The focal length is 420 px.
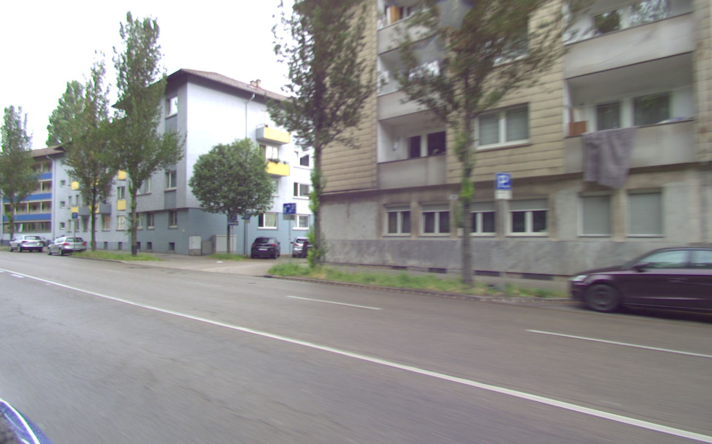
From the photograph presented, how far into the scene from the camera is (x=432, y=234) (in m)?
16.8

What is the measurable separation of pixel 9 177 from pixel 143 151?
31.0m

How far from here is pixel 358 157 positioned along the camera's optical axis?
64.2 ft

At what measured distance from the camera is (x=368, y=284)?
12.3 meters

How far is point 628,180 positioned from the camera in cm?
1243

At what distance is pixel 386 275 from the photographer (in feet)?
43.6

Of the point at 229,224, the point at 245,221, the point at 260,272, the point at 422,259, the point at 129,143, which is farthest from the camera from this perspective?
the point at 245,221

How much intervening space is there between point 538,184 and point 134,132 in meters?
22.6

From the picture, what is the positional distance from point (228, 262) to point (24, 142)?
3831cm

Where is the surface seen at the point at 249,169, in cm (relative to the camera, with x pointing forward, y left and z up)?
(2696, 672, 324)

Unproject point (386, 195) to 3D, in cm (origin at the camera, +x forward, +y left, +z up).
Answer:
(1842, -134, 111)

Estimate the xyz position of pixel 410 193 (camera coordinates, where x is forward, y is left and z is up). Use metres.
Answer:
(17.59, -2.29, 1.14)

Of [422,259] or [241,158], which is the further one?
[241,158]

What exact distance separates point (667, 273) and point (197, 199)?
28417 millimetres

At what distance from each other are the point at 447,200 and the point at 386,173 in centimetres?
305

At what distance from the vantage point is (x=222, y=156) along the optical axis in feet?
88.4

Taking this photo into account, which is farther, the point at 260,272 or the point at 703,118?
the point at 260,272

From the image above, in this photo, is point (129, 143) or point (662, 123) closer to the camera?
point (662, 123)

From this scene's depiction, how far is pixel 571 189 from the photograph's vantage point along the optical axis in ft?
44.1

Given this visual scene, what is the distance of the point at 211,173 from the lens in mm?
26634

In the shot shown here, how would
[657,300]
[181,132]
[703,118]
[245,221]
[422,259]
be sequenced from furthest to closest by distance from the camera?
1. [245,221]
2. [181,132]
3. [422,259]
4. [703,118]
5. [657,300]

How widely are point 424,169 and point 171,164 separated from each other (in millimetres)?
21951

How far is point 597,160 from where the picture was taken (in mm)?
12824
